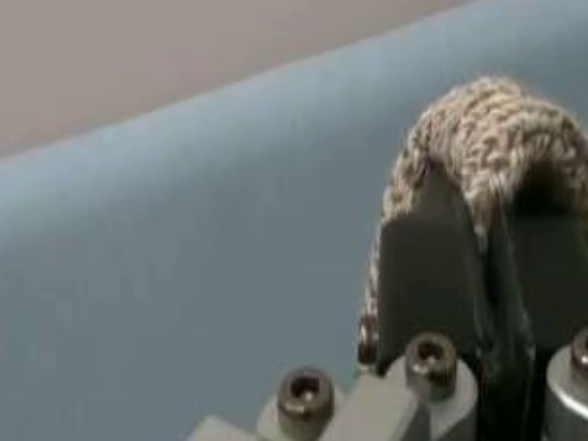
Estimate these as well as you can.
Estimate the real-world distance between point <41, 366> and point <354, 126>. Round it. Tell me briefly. Approximately 33 cm.
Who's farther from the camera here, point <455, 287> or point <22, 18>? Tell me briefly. Point <22, 18> is further.
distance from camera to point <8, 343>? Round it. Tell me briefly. Maybe 61 cm.
